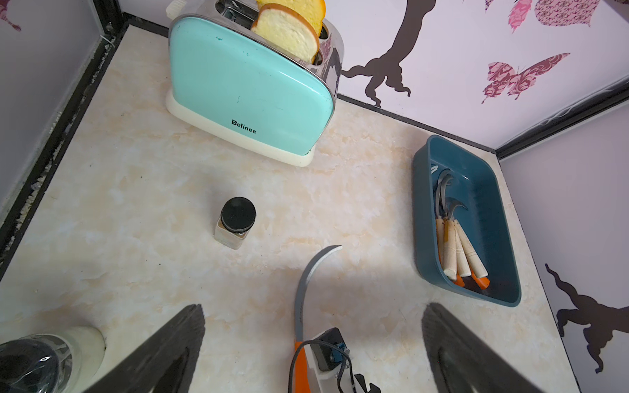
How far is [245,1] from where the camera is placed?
0.304 m

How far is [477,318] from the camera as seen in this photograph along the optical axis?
1.778 feet

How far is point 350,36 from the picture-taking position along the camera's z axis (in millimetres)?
507

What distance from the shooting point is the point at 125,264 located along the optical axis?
31.6 cm

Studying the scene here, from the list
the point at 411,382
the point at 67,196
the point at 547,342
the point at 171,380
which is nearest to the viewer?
the point at 171,380

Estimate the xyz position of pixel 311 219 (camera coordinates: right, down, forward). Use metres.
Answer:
(-0.006, 0.039, 0.451)

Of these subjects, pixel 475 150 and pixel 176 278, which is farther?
pixel 475 150

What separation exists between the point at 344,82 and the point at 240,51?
386 millimetres

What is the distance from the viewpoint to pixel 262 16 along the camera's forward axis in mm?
296

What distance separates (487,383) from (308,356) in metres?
0.262

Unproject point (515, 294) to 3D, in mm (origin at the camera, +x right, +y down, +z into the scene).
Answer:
(431, 195, 521)

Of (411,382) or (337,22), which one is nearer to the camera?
(411,382)

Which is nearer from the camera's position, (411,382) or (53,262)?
(53,262)

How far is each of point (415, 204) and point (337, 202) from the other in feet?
0.658

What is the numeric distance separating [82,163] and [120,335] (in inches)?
8.98

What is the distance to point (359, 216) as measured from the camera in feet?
1.642

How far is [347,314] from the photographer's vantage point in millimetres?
420

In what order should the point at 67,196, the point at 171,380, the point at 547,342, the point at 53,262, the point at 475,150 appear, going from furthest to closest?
the point at 475,150
the point at 547,342
the point at 67,196
the point at 53,262
the point at 171,380

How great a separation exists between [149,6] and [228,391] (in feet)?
2.060

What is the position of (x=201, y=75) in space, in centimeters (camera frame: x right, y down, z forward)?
(-15.6, -15.8, 31.7)

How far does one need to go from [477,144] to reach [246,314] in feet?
3.015

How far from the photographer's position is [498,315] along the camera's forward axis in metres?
0.572

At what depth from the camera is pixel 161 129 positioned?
39.1 cm
